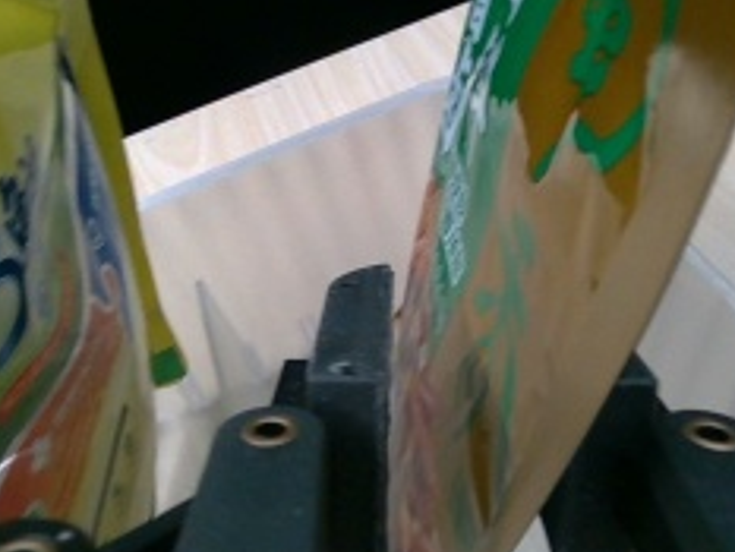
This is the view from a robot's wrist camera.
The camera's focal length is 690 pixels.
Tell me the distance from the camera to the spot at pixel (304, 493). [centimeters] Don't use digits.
six centimetres

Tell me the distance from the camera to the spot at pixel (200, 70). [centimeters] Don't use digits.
eighty-three centimetres

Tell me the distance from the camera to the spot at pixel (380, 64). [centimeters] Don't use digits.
thirty-nine centimetres

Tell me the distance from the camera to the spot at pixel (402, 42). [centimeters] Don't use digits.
forty centimetres

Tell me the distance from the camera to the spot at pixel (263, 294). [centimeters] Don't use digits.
twenty-five centimetres

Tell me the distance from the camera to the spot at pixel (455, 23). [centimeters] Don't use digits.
forty centimetres

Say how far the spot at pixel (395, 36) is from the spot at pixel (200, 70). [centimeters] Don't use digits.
forty-nine centimetres

